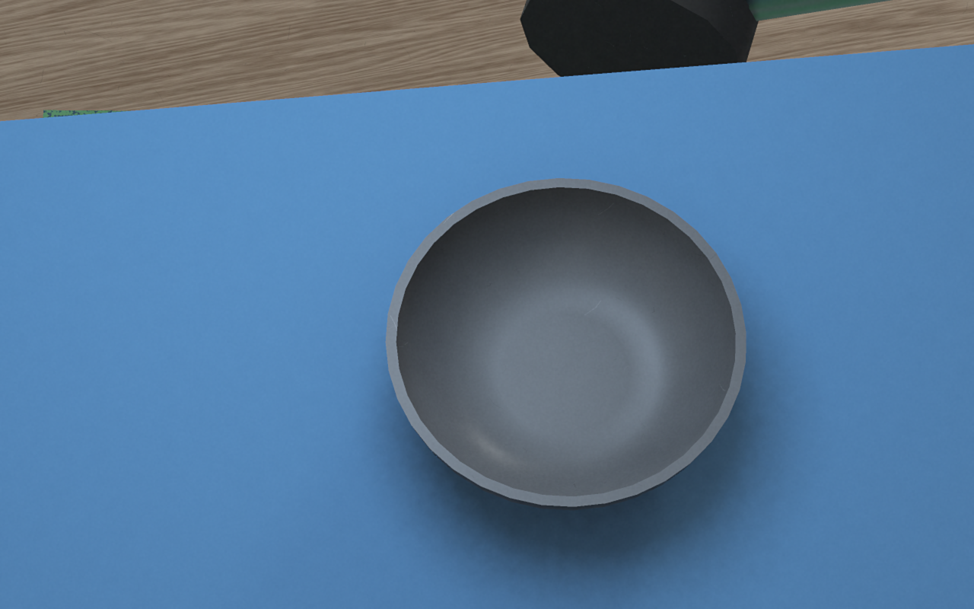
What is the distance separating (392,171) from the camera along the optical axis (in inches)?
31.80

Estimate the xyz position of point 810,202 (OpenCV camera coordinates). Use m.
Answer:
(0.097, -0.031, 0.804)

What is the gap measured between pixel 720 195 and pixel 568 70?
0.394 meters

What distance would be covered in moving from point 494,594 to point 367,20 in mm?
1535

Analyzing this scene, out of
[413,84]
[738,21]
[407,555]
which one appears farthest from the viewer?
[413,84]

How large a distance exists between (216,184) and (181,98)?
4.681 feet

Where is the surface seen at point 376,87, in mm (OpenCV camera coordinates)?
(-92, -180, 2221)

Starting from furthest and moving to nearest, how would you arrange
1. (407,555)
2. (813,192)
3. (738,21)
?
(738,21), (813,192), (407,555)

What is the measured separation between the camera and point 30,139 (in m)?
0.812

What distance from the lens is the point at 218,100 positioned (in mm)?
2215

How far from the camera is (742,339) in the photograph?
2.469ft

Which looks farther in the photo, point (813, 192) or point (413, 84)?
point (413, 84)

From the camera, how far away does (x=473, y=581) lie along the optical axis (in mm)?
752

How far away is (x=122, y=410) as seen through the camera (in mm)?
774

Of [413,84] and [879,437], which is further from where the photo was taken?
[413,84]

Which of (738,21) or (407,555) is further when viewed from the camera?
(738,21)

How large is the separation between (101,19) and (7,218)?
1.474m

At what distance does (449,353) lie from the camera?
2.541ft

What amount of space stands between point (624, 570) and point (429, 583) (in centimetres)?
5.5

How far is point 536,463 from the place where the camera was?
762mm

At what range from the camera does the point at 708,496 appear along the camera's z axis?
0.763 metres

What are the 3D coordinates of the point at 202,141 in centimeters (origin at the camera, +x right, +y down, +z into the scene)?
(-8.7, -4.9, 81.2)

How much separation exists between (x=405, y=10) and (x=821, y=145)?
4.805 feet
